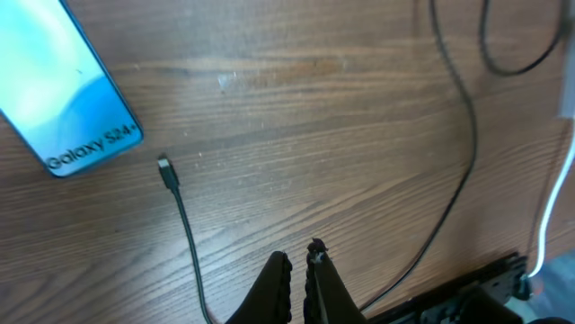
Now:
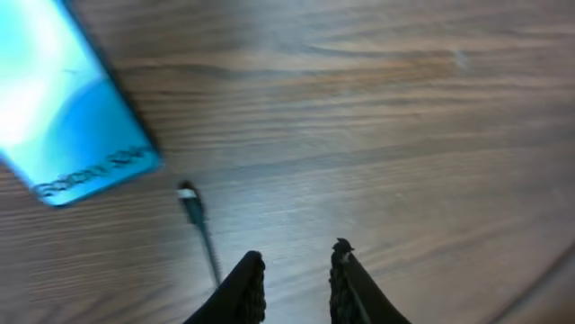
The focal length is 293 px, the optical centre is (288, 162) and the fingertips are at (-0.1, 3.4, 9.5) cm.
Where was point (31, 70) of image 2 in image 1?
[48, 70]
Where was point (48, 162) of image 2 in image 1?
[58, 140]
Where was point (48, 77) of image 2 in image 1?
[61, 76]
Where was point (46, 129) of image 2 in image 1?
[58, 115]
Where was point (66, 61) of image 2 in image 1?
[76, 63]
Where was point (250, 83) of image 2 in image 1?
[206, 79]
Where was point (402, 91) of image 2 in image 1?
[310, 82]
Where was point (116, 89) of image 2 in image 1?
[112, 83]
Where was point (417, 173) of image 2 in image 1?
[331, 142]
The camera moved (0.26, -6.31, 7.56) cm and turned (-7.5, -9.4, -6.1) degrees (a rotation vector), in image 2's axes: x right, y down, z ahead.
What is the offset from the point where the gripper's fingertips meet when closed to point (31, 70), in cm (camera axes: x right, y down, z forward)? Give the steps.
Match in image 1: (48, 70)
Lens distortion: small
Without the rotation = (48, 70) rotated by (7.5, 9.4, 6.1) degrees = (121, 17)
Parallax in x = 121 − 31 = 90 px
Pixels from centre = 121 − 288 = -167 px
Depth = (focal length × move right − pixels from centre × move ahead) / parallax = (293 × 0.26 − (-167) × 7.56) / 90 = (76.18 − (-1262.52)) / 90 = 1338.7 / 90 = 14.9 cm
Right of the camera ≈ -13.3 cm
Down from the camera ≈ -4.8 cm
Offset = (right, down, depth) − fingertips = (-13.3, -4.8, 14.9) − (-0.1, 3.4, 9.5) = (-13.2, -8.2, 5.4) cm
Between the fingers? no
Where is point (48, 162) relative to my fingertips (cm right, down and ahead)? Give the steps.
Match in image 1: (58, 140)
Lens distortion: small
Without the rotation = (58, 140) rotated by (7.5, 9.4, 6.1) degrees = (128, 85)
Parallax in x = 128 − 48 = 80 px
Pixels from centre = 128 − 288 = -160 px
Depth = (focal length × move right − pixels from centre × move ahead) / parallax = (293 × 0.26 − (-160) × 7.56) / 80 = (76.18 − (-1209.6)) / 80 = 1285.78 / 80 = 16.1 cm
Right of the camera = (x − centre x) × depth / focal length = (48 − 288) × 16.1 / 293 = -13.2 cm
Down from the camera = (y − centre y) × depth / focal length = (162 − 162) × 16.1 / 293 = 0.0 cm
Offset = (right, down, depth) − fingertips = (-13.2, 0.0, 16.1) − (-0.1, 3.4, 9.5) = (-13.1, -3.4, 6.6) cm
Between the fingers? no
